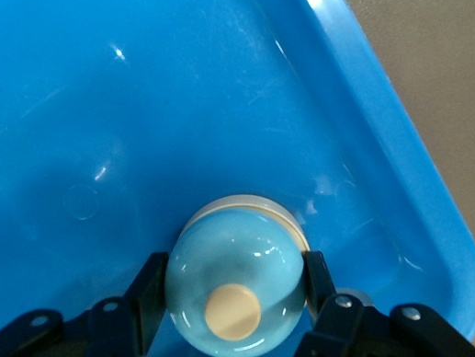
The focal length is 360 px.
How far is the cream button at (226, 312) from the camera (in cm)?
12.4
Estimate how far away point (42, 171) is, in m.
0.160
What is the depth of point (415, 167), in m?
0.133
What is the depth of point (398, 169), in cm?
13.3
